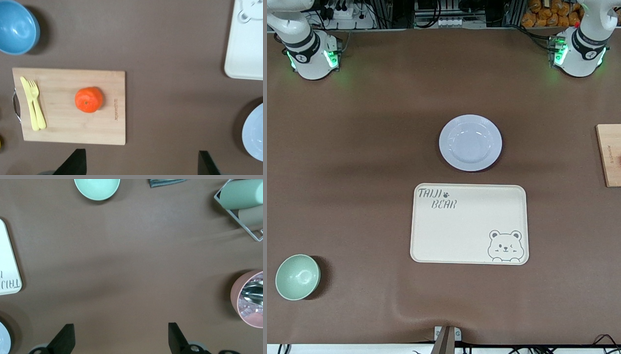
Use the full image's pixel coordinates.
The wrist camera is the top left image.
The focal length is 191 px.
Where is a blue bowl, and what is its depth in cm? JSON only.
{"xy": [14, 25], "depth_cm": 51.7}
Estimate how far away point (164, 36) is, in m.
0.54
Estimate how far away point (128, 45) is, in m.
0.54
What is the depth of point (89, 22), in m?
0.53
